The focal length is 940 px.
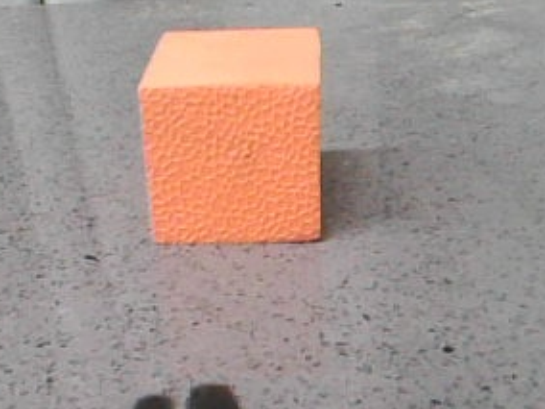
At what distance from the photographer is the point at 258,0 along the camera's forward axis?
24.78 inches

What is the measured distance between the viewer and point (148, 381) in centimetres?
26.3

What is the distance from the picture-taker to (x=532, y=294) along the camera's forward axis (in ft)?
0.979

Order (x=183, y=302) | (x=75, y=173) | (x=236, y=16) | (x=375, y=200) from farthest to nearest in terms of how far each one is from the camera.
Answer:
(x=236, y=16)
(x=75, y=173)
(x=375, y=200)
(x=183, y=302)

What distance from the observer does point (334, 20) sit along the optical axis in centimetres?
58.1

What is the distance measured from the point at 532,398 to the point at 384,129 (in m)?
0.188

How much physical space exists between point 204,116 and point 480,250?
0.336 ft

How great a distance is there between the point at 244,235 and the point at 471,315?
8.3 centimetres

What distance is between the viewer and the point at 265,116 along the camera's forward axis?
0.310m

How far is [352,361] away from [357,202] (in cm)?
10.0

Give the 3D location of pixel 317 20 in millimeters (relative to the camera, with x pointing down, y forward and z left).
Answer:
(-112, 583, -27)

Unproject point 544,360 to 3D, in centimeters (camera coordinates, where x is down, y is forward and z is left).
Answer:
(4.3, 26.9, -7.4)

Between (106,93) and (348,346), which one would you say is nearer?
(348,346)

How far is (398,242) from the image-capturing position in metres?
0.331

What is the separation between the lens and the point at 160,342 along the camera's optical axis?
279 mm

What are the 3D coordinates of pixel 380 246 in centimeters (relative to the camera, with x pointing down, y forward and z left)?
(1.4, 32.8, -3.7)

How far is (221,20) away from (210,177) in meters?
0.293

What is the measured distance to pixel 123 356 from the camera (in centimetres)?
27.3

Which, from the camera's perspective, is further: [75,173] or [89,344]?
[75,173]

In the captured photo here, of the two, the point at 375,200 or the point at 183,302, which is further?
the point at 375,200

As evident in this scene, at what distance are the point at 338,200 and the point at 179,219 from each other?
0.217 feet

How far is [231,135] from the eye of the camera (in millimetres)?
314

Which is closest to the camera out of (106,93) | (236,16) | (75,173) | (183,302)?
(183,302)
